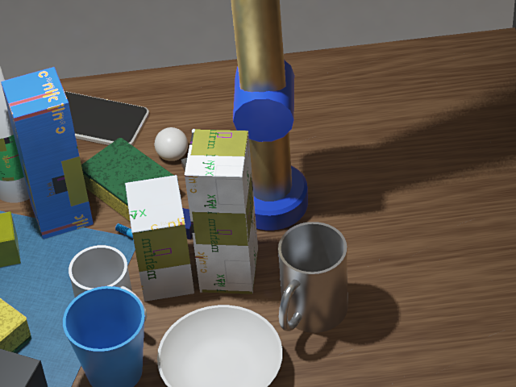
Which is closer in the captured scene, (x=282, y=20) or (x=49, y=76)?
(x=49, y=76)

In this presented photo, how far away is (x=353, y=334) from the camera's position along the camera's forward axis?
5.627 feet

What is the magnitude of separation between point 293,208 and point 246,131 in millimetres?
183

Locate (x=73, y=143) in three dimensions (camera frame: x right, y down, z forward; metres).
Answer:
(-0.215, -0.058, 1.745)

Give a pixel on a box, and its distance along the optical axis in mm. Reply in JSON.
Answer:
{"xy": [160, 238], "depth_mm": 1688}

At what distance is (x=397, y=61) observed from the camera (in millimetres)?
2025

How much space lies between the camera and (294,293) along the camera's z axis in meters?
1.678

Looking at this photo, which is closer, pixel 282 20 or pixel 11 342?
pixel 11 342

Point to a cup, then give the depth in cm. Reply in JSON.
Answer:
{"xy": [107, 329], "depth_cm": 169.4}

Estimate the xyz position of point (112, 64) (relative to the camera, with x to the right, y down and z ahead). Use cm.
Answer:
(-29.1, -25.8, 298.2)

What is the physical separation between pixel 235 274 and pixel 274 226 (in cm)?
10.9

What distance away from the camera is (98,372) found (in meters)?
1.638

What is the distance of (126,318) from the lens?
1.676 m

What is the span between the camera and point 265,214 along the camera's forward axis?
1806 mm

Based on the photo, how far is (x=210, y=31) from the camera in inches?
119.37

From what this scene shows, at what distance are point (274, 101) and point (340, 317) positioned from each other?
0.262 metres

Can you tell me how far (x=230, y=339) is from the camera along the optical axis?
171.2cm

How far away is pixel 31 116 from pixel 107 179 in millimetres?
190

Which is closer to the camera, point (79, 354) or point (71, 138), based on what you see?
point (79, 354)
